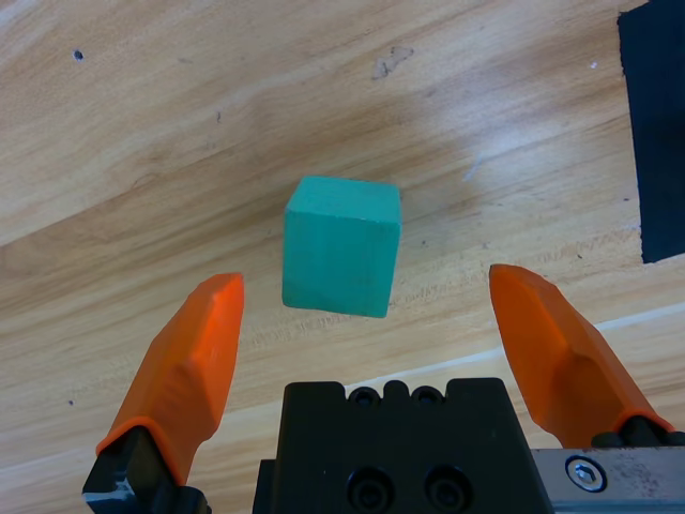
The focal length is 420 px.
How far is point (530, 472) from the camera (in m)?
0.062
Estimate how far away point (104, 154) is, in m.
0.182
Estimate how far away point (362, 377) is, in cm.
23.0
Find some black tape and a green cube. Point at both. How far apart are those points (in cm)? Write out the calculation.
Black tape: at (656, 129), depth ≈ 15.8 cm
Green cube: at (343, 244), depth ≈ 14.8 cm
Gap across the image ≈ 12.7 cm
Depth gap = 15.8 − 14.8 = 1.0 cm
Straight-line distance = √(gap across the image² + depth gap²) = √(12.7² + 1.0²) = 12.7 cm
